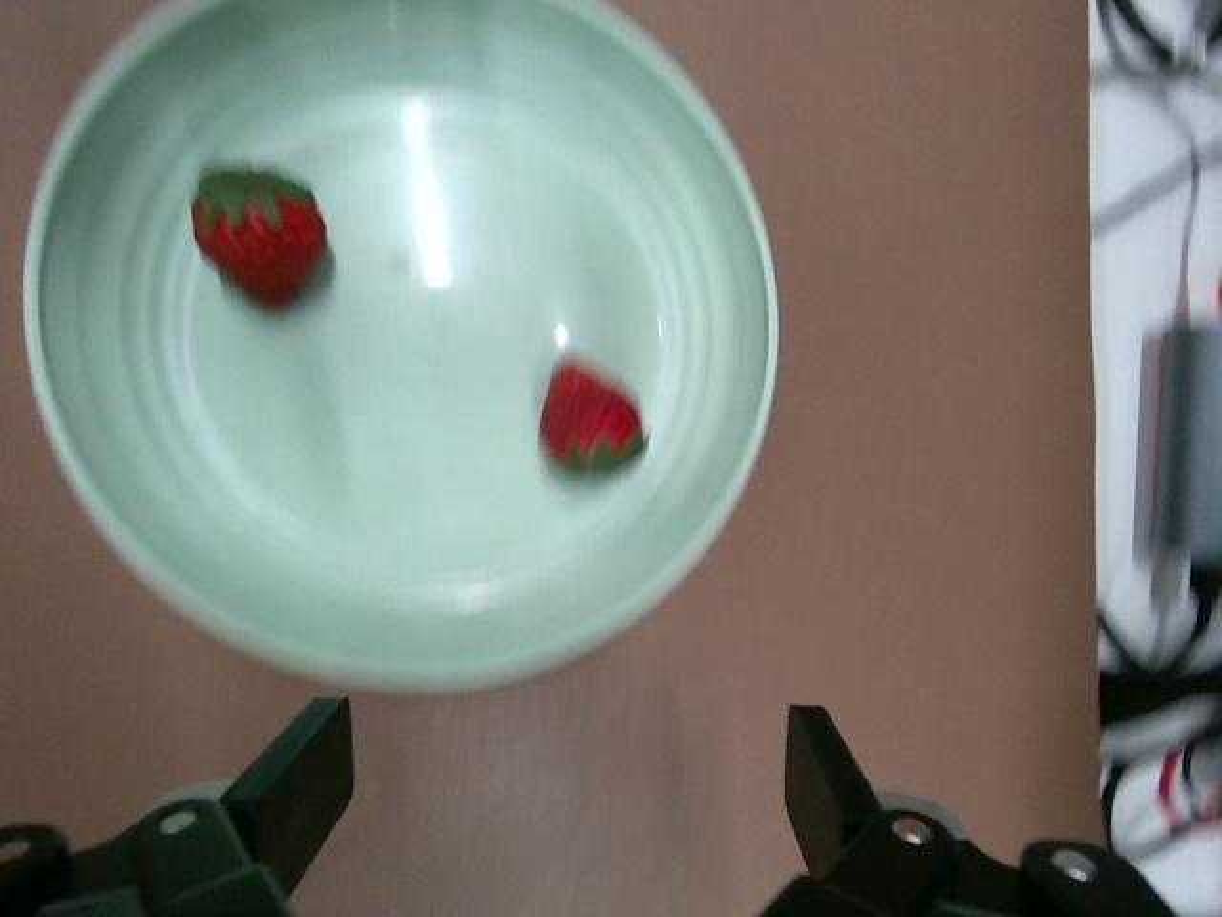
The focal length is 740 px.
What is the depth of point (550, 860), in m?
0.253
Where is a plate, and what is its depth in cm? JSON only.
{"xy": [716, 459], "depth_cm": 23.2}
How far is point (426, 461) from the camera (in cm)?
22.8
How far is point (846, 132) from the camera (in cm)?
25.2
